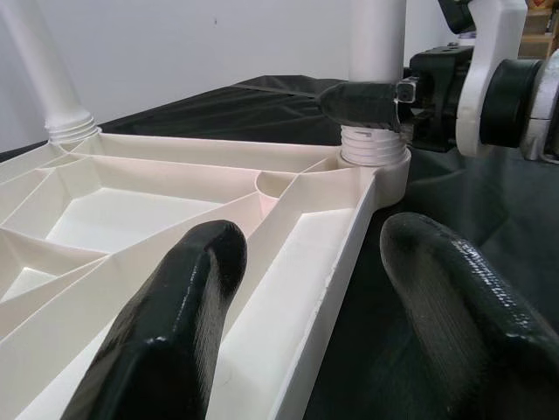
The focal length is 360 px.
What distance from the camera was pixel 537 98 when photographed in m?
0.199

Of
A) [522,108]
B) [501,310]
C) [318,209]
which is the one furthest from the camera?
[318,209]

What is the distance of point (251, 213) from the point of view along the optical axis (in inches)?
10.51

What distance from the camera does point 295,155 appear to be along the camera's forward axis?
0.309 metres

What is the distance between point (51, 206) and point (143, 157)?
3.78 inches

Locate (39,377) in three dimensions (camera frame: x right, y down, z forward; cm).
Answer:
(-11.1, 7.6, 16.4)

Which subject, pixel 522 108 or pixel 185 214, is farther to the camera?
pixel 185 214

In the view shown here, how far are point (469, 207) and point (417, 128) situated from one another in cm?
10.3

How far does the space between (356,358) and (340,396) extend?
0.022m

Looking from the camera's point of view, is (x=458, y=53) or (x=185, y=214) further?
(x=185, y=214)

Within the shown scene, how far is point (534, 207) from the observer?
29.2 centimetres

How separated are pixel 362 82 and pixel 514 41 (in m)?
0.091

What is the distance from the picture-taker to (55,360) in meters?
0.170

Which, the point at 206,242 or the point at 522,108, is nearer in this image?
the point at 206,242

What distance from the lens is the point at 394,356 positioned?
0.589ft

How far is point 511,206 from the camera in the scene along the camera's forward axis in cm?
29.6

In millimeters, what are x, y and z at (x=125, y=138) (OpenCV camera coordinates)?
(-164, -74, 374)

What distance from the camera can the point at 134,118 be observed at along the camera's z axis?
63.9 cm

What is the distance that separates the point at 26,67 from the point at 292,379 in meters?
0.378

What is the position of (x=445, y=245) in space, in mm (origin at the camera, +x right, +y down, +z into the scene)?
(34, 7, 75)

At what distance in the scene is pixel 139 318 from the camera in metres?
0.061

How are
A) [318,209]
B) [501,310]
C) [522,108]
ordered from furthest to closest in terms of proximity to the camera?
[318,209]
[522,108]
[501,310]

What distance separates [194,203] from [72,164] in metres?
0.134
